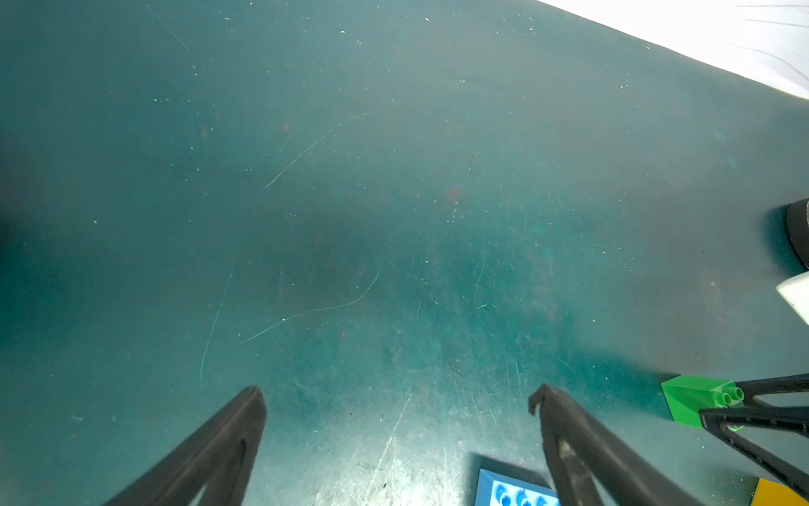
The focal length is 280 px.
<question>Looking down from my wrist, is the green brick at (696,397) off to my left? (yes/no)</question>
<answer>No.</answer>
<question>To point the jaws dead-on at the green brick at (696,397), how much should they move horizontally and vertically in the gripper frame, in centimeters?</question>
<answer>Move the gripper 25.0 cm to the right and 12.6 cm down.</answer>
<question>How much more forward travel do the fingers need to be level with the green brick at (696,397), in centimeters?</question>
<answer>Something like 9.6 cm.</answer>
